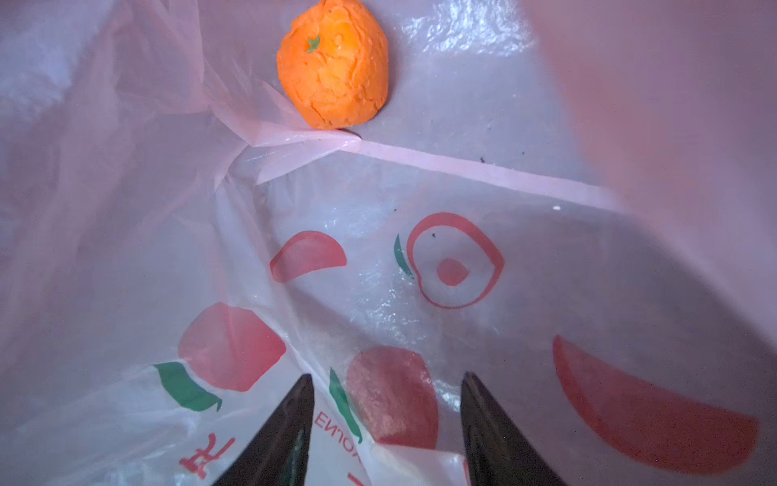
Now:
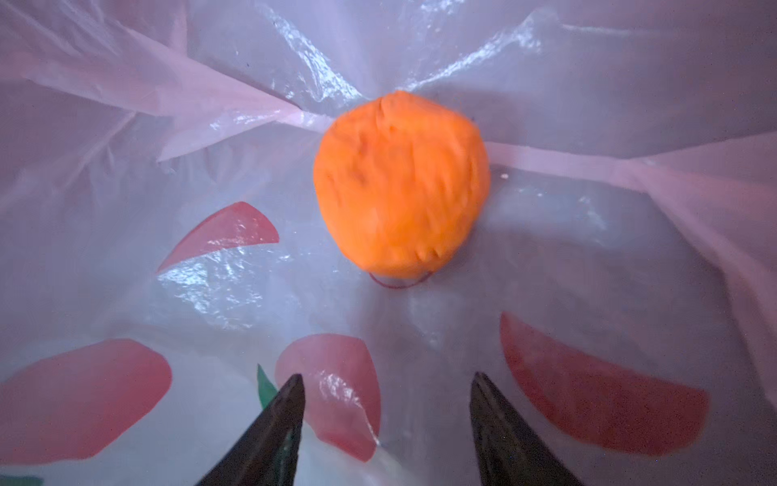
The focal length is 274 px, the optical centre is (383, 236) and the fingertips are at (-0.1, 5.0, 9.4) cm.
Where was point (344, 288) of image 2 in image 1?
[398, 306]
